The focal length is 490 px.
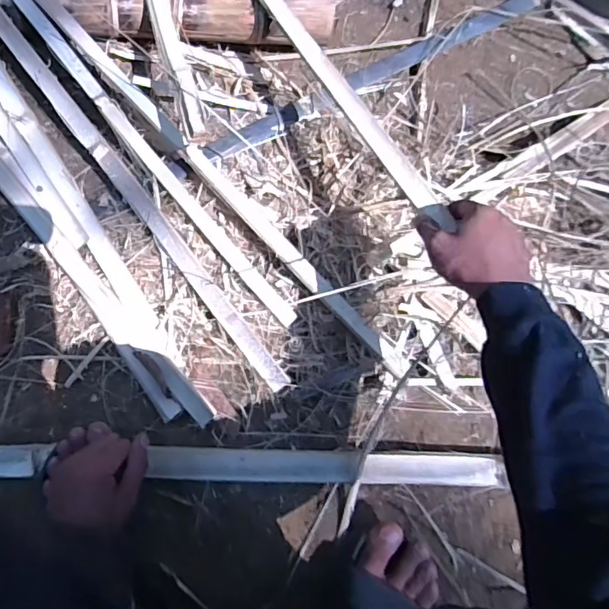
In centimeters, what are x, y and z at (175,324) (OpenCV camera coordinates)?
(-17.4, 2.5, 63.7)

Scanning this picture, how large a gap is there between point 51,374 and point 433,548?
0.50 meters

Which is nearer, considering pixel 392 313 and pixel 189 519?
pixel 189 519

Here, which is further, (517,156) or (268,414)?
(517,156)

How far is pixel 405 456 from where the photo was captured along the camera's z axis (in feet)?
2.10

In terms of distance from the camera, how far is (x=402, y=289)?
2.266 ft

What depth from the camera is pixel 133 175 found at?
2.033 feet

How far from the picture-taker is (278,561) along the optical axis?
1.995ft

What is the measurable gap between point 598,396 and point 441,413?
11.23 inches

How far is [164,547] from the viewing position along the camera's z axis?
578mm

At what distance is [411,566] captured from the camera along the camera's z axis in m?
0.61

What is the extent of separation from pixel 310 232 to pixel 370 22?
42.1 centimetres

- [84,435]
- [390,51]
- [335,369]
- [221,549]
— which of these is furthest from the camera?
[390,51]

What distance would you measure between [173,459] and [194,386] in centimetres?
8.5

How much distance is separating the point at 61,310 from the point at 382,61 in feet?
2.05

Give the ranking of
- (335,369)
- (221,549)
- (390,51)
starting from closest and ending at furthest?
(221,549) → (335,369) → (390,51)

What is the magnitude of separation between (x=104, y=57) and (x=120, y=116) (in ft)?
0.31

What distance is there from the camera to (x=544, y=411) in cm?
41.0

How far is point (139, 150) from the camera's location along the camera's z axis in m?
0.62

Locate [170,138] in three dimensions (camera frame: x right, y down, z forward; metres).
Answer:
(-0.185, -0.227, 0.625)

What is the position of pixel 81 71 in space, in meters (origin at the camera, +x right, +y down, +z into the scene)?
(-0.319, -0.333, 0.616)

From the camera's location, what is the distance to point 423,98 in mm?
762
